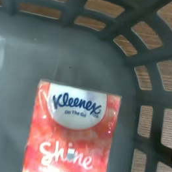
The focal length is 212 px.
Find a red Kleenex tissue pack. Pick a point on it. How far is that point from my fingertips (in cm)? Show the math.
Where the fingertips would meet: at (67, 152), depth ≈ 9.5 cm
Red Kleenex tissue pack: at (72, 110), depth ≈ 12.3 cm
Ahead = object depth - fingertip depth = 12.3 - 9.5 = 2.8 cm
Right of the fingertips ≈ 0.3 cm
Down from the fingertips ≈ -1.5 cm
Straight-line distance = √(ahead² + right² + down²) = √(2.8² + 0.3² + (-1.5)²) = 3.2 cm
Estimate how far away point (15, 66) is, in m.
0.146
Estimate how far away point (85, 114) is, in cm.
12.4
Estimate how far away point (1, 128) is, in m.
0.144
